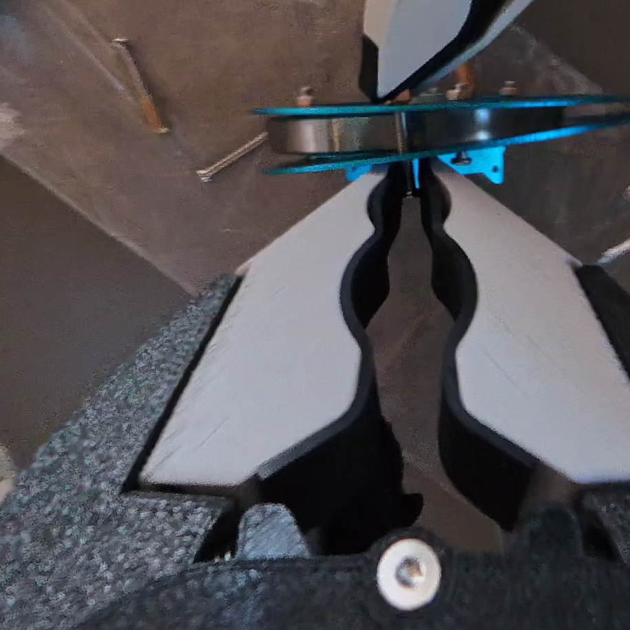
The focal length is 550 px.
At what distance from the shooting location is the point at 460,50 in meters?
0.111

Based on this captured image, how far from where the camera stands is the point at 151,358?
0.087m

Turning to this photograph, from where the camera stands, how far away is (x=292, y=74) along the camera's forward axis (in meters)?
0.227

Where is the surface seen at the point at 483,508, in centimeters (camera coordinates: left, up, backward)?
(-2.4, -2.6, -8.0)

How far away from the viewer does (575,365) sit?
0.074m

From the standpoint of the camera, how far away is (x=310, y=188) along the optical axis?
0.236 m

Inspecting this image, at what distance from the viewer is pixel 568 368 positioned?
0.074m

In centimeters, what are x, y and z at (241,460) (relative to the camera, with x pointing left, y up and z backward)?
(0.8, -1.6, -7.2)

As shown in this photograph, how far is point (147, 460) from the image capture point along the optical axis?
7.4cm

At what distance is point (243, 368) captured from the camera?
8.2 centimetres
